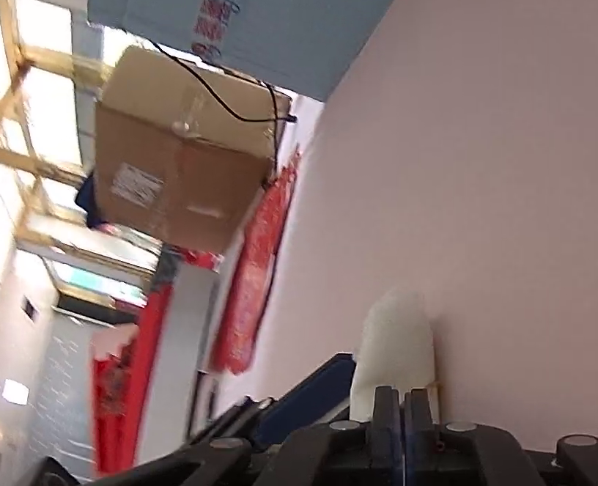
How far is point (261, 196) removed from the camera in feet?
2.627

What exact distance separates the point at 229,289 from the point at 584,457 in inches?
28.13

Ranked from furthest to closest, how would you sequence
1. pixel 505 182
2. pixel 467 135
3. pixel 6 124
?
1. pixel 6 124
2. pixel 467 135
3. pixel 505 182

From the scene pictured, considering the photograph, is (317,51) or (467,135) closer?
(467,135)

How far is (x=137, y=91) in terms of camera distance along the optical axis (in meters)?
0.760

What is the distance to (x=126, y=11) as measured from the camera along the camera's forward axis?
502 mm

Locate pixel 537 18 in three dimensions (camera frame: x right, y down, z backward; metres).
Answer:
(0.094, -0.095, -0.198)

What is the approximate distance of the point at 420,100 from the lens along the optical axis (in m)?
0.303

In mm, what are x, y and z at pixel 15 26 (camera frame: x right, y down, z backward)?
(-1861, -1367, -2970)

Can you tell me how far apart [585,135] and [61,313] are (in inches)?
283.21

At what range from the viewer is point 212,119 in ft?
2.584

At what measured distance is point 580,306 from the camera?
0.439ft

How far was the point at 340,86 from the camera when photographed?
0.525 m

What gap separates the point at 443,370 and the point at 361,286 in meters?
0.115

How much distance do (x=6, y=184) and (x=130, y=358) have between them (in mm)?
4215

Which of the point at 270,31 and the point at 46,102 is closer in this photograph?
the point at 270,31

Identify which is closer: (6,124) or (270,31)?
(270,31)

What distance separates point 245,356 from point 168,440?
0.392 metres

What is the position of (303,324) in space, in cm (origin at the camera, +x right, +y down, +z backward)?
(0.2, 5.9, -39.8)

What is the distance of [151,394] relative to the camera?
873mm

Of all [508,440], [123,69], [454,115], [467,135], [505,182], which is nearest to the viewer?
[508,440]

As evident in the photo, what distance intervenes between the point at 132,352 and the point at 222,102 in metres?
0.463

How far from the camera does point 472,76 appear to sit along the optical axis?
24.4cm
